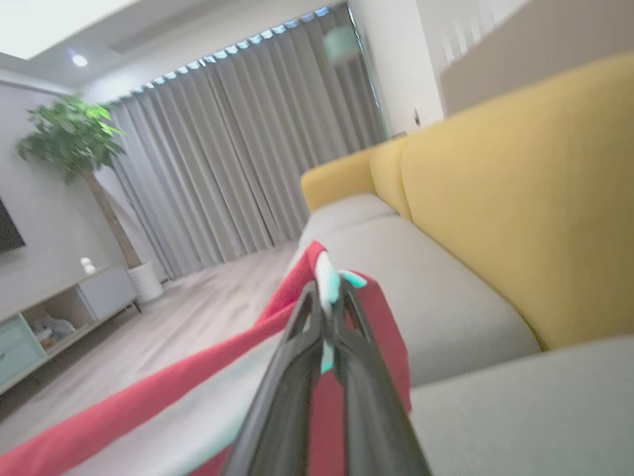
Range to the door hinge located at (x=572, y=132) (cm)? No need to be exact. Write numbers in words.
door hinge not found
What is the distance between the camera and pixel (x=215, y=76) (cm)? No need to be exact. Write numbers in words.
three hundred forty-six centimetres
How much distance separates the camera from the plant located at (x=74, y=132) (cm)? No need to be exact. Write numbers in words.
two hundred eighty centimetres
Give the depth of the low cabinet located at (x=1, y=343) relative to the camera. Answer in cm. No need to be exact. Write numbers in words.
one hundred seventy-seven centimetres
